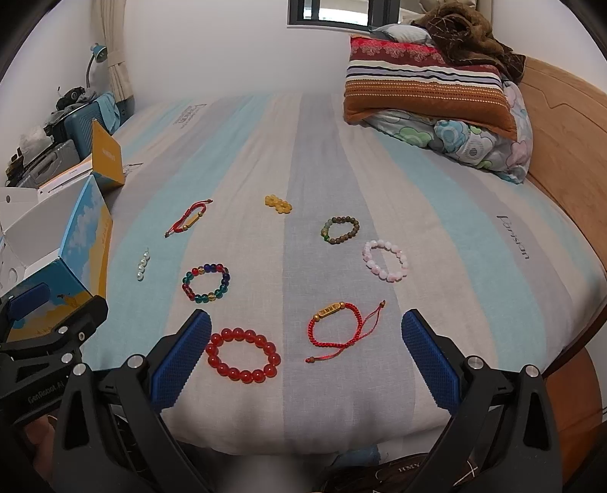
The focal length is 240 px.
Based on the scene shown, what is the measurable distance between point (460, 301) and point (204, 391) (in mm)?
347

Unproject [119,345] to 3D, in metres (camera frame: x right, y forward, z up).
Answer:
(-0.242, 0.215, -0.128)

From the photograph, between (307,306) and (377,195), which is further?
(377,195)

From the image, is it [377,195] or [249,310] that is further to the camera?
[377,195]

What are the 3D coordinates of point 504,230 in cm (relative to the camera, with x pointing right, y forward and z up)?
(44.8, 38.0, 3.6)

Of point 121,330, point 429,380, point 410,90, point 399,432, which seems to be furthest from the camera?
point 410,90

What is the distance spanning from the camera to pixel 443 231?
0.377 meters

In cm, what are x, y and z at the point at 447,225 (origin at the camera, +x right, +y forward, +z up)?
(27.5, 39.0, 4.0)

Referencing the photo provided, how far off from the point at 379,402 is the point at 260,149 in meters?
0.629

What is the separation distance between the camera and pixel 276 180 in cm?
47.5

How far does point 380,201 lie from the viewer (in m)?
0.434

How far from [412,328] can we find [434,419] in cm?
19.1

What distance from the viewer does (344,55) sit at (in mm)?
888

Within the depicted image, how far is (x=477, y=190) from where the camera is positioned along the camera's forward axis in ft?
1.682

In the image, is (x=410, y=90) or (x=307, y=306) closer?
(x=307, y=306)

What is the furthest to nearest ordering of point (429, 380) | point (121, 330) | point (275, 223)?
point (275, 223) → point (121, 330) → point (429, 380)

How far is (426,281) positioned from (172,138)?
906 millimetres

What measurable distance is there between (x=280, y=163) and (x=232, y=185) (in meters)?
0.141

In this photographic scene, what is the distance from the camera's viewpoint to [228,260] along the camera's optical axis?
31.9 cm

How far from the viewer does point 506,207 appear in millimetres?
456

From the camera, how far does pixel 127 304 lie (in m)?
0.257

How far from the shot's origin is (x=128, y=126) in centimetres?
83.8

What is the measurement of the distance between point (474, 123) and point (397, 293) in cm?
69.5
